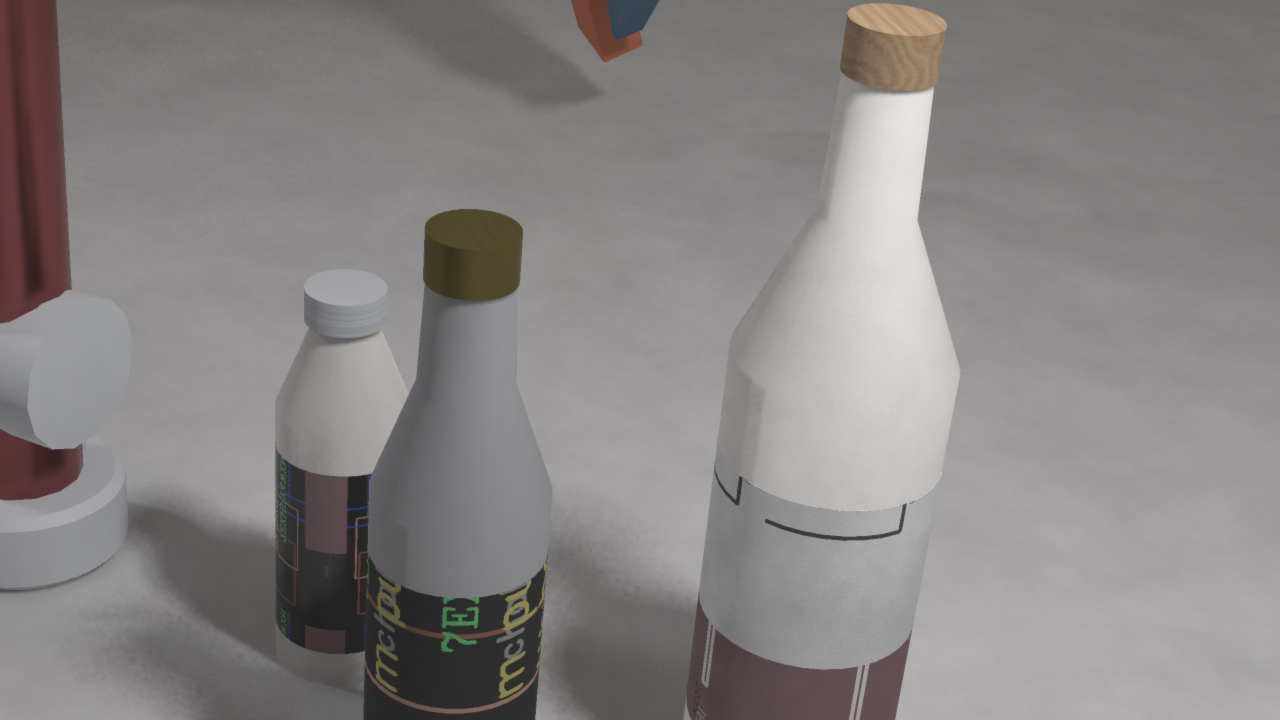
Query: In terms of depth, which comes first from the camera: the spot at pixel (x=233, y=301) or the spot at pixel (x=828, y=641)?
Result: the spot at pixel (x=828, y=641)
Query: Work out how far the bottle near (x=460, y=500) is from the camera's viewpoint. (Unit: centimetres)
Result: 60.0cm
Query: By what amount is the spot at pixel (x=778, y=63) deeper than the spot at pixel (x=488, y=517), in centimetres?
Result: 84.0cm
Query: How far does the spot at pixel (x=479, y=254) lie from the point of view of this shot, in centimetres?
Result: 57.2cm
